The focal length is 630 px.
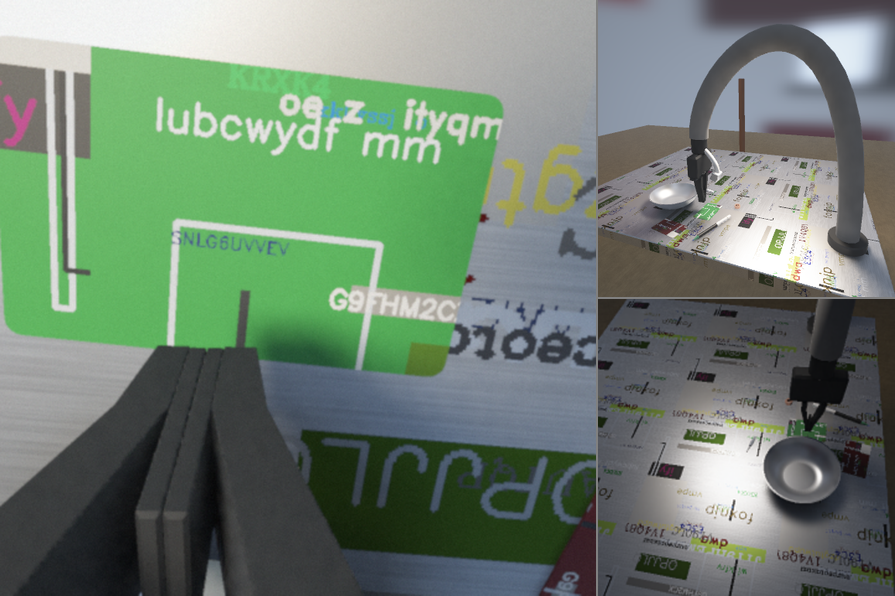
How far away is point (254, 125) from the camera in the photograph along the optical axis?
10.7 cm

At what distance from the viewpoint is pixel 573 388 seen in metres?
0.128

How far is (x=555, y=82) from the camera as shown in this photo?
10.6 centimetres

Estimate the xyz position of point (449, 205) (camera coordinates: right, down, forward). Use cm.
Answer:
(2.7, -1.7, 11.3)

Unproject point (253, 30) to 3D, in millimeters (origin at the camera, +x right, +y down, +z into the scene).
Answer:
(-7, -44, 103)

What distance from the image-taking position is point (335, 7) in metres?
0.102

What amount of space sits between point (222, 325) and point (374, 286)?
30 mm

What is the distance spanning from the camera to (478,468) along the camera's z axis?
0.135 metres

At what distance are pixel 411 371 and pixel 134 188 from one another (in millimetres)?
63

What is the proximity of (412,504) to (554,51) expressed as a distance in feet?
0.308

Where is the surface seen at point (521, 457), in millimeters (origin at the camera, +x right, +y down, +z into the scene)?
(47, 34, 134)

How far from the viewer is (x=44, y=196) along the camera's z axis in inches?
4.39

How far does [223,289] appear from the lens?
11.8 centimetres

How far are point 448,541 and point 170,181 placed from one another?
9.9 centimetres

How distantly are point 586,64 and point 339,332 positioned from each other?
0.063 meters

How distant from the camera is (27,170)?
0.110 meters

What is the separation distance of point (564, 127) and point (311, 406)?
0.230 feet

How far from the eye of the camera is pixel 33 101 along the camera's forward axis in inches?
4.15
